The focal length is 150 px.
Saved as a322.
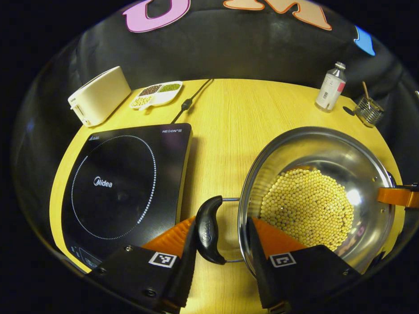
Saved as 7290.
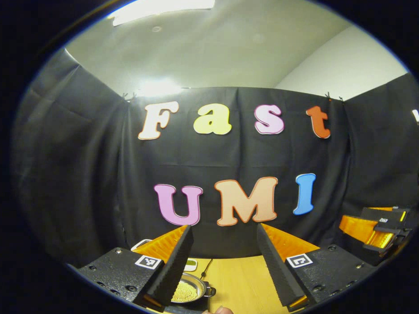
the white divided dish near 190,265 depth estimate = 62.5 centimeters
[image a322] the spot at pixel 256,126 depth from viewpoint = 27.5 centimeters
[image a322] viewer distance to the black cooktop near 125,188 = 17.4 centimeters
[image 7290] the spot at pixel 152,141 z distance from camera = 88.8 centimeters
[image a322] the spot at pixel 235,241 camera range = 16.0 centimeters
